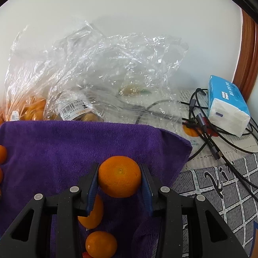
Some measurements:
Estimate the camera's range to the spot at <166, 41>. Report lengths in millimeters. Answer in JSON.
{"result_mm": 131}
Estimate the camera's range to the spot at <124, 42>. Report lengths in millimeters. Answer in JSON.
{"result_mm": 151}
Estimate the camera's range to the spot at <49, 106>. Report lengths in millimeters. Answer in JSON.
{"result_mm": 191}
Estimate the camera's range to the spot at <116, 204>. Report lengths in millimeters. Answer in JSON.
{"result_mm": 116}
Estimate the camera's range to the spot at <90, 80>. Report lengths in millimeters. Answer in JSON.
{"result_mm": 202}
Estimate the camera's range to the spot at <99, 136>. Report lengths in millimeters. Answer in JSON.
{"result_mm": 155}
